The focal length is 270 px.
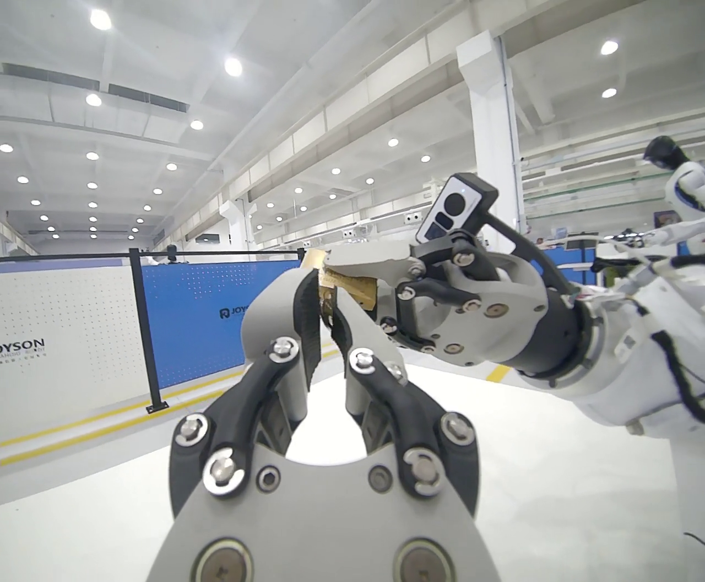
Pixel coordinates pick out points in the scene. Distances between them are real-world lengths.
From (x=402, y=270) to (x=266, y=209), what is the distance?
7945 millimetres

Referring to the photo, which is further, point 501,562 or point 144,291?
point 144,291

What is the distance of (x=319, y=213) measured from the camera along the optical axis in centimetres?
718.2

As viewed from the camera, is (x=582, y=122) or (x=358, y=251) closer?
(x=358, y=251)

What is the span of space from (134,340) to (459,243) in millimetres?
2243

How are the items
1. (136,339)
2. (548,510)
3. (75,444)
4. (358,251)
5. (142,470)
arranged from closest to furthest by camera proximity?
(358,251) → (548,510) → (142,470) → (75,444) → (136,339)

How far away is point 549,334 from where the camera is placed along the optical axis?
0.146 metres

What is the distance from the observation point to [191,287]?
2.062 metres

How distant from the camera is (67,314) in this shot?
1553 millimetres

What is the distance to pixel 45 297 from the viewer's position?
147.8 cm

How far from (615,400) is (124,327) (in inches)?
90.01

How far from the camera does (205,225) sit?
7476 millimetres

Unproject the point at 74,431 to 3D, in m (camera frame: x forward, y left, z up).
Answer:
(1.534, 1.638, -0.874)

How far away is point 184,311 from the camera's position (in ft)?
6.653

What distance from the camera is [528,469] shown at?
1.040 feet

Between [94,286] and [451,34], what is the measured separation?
4.505 metres

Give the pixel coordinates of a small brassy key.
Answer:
(327, 310)

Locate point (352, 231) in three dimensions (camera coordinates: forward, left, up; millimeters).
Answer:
(7067, -523, 1676)
